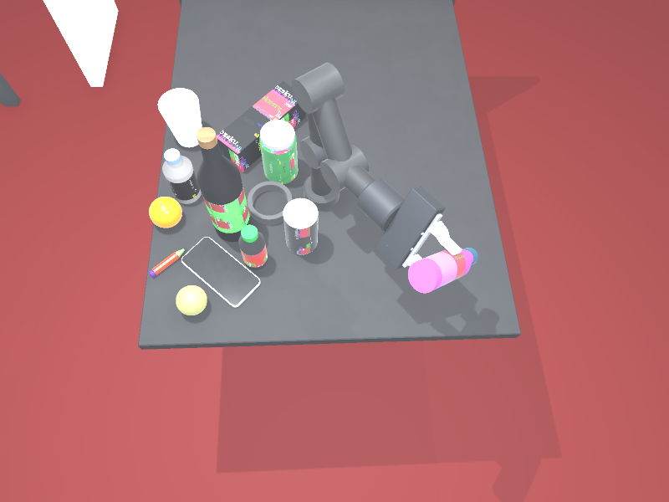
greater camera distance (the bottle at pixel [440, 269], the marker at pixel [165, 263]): The marker.
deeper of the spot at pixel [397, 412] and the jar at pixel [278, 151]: The spot at pixel [397, 412].
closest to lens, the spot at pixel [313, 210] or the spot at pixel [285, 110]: The spot at pixel [313, 210].
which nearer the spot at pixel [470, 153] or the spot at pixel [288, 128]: The spot at pixel [288, 128].
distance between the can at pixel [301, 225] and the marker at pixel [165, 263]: 29.3 cm.
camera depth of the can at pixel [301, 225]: 92.5 cm.
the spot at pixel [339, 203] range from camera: 109.0 cm.
